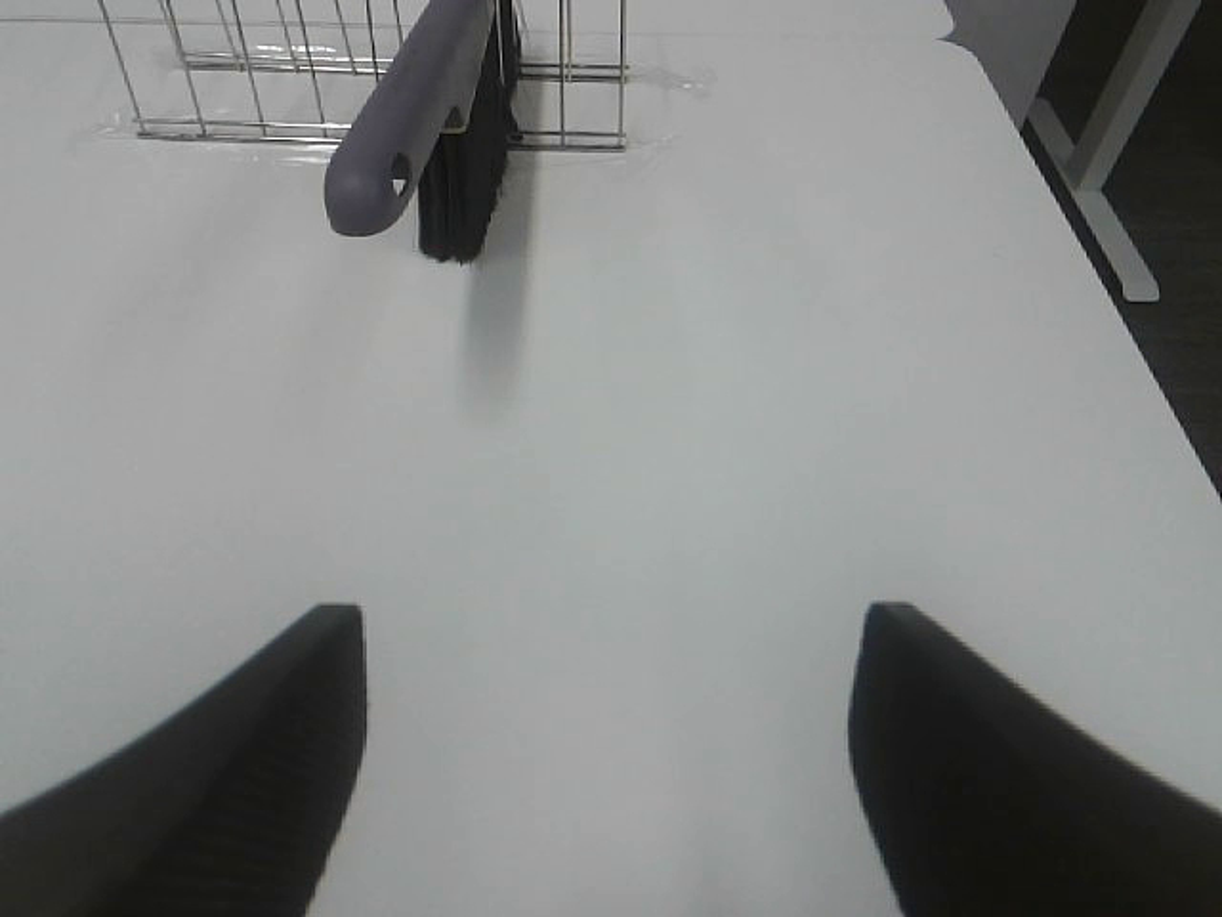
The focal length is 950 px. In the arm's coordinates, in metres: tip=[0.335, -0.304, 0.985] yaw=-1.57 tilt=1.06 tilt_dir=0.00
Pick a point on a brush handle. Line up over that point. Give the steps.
Brush handle: pixel (422, 96)
Going straight down, the gripper lands: below the image
Offset right in the image ≈ -0.072 m
Offset up in the image ≈ 0.302 m
Image right, in the arm's axes = (cos(yaw), sin(yaw)) = (cos(-1.57), sin(-1.57)) = (0.001, -1.000)
Image up, in the arm's axes = (-sin(yaw), cos(yaw)) = (1.000, 0.001)
Move = offset right · image right + offset up · image up = -0.072 · (0.001, -1.000) + 0.302 · (1.000, 0.001) = (0.302, 0.072) m
Target = tip + move = (0.335, -0.304) + (0.302, 0.072) = (0.637, -0.232) m
Distance to move = √(0.302² + 0.072²) = 0.310 m
Lined up before moving (within 0.02 m)? 0.310 ≥ 0.02, so no
